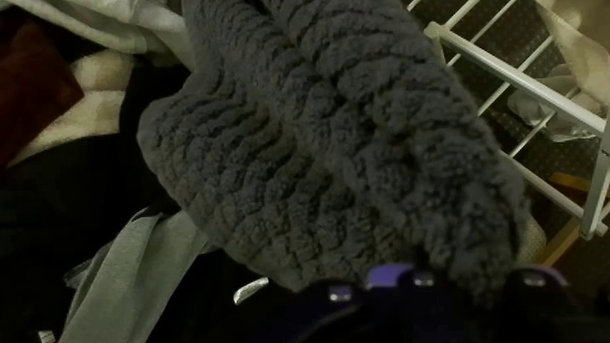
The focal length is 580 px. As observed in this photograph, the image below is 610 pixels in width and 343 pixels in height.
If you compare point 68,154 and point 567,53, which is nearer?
point 68,154

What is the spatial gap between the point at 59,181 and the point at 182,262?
0.415 ft

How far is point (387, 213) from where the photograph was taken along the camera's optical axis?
15.7 cm

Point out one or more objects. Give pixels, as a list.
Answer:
- gray ribbed towel (305, 173)

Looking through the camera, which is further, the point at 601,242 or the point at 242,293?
the point at 601,242

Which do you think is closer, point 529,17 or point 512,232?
point 512,232

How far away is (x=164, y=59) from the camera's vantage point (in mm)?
595

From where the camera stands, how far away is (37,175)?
1.719ft

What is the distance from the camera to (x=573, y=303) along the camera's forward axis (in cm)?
11.6

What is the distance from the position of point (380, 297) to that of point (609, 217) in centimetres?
151.6

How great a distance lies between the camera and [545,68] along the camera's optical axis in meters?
1.40

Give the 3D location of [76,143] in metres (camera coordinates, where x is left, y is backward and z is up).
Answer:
(0.204, -0.539, 0.024)

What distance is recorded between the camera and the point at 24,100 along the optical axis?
519 millimetres

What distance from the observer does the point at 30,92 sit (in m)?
0.52

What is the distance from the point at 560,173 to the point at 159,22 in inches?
48.84

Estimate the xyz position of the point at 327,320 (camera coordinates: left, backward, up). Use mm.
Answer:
(-4, -114, -29)

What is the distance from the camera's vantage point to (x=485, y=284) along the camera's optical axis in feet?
0.45

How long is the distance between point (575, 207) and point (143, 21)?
0.58m
